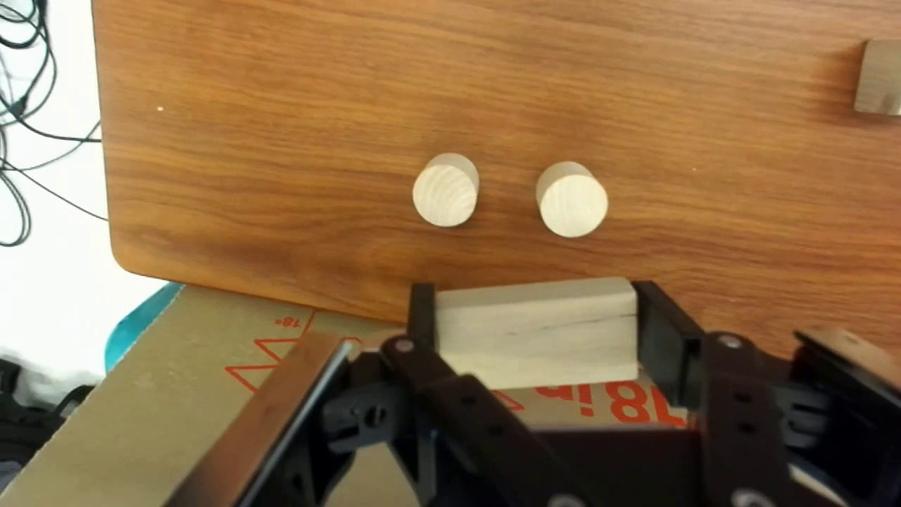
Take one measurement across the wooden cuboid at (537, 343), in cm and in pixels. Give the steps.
Physical size: about 3.2 cm
Opposite edges: (533, 283), (541, 386)
Size in the image = sqrt((541 - 533)^2 + (386 - 283)^2) = 103 px
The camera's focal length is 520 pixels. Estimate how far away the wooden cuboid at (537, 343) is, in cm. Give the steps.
Distance = focal length * physical size / size in the image = 520 * 3.2 / 103 = 16.2 cm
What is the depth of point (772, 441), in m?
0.08
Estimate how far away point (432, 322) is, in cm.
13.6
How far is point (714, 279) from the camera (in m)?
0.27
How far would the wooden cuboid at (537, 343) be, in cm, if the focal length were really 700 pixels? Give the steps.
Distance = focal length * physical size / size in the image = 700 * 3.2 / 103 = 21.7 cm
